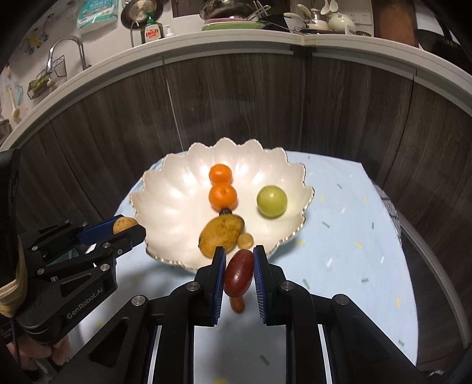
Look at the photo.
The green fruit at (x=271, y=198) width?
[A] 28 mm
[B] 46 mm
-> B
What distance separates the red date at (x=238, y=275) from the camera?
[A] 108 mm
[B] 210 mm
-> A
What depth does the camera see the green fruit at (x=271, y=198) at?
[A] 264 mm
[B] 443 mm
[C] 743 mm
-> A
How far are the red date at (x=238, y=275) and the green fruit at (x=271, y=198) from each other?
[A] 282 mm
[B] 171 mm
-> B
